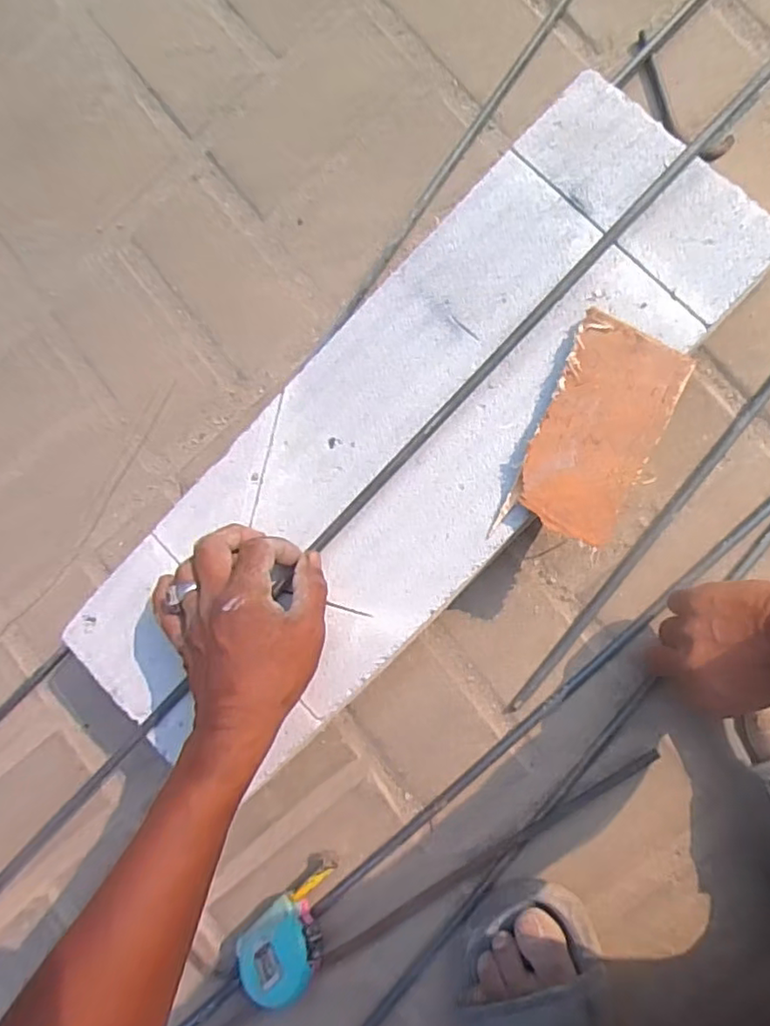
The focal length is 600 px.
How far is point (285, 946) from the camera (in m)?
0.468
